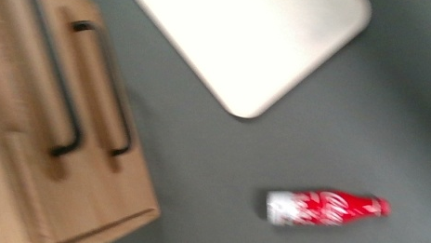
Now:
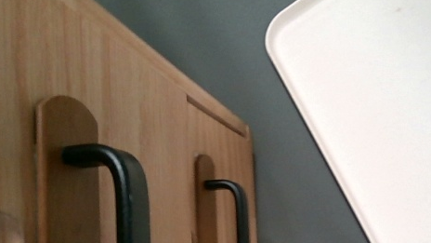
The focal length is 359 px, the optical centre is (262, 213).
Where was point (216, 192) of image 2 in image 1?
[84, 33]
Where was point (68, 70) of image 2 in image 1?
out of view
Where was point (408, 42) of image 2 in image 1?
out of view
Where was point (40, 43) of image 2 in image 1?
out of view
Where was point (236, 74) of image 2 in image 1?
out of view
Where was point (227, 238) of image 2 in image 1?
[97, 66]
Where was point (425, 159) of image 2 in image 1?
[221, 11]
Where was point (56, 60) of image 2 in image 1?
out of view
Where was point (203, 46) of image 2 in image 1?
out of view
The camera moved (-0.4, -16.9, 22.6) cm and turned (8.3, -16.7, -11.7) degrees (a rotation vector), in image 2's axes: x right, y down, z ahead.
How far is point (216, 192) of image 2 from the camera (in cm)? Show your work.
In image 1: (84, 33)
Lens distortion: small
Without the rotation = (84, 33) rotated by (-8.3, 16.7, 11.7) degrees = (236, 87)
Parallax in y = 87 - 192 = -105 px
Pixels from centre = 87 - 213 = -126 px
Depth = (focal length * move down - pixels from centre * move ahead) / parallax = (359 * (-16.9) - (-126) * 22.6) / (-105) = (-6067.1 - (-2847.6)) / (-105) = -3219.5 / (-105) = 30.7 cm
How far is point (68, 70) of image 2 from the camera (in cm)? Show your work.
In image 1: out of view, so can't triangulate
Depth by eye ≈ 16.6 cm
